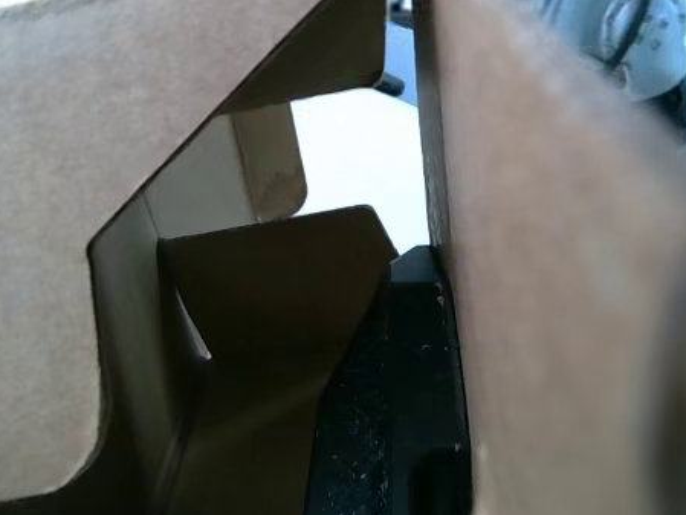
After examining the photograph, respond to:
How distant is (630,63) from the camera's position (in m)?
0.30

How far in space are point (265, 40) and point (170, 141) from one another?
1.2cm

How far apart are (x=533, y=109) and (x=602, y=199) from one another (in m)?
0.01

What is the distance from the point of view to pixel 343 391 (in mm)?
66

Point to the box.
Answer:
(254,431)

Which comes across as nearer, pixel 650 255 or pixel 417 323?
pixel 650 255

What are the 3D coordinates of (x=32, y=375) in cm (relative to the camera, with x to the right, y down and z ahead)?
(-2.7, 1.0, 5.5)

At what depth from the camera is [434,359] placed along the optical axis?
0.06 m

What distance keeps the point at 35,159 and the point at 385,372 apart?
3.9 centimetres

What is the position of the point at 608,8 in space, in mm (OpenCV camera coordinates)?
(127, -119, 271)

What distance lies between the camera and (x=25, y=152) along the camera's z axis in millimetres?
51

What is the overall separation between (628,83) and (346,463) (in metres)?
0.32

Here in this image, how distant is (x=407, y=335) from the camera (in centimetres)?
6.7

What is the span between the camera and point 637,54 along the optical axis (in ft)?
0.98

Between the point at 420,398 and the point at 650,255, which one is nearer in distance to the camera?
the point at 650,255

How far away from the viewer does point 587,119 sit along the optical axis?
42mm

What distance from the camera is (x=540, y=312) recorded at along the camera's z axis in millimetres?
52
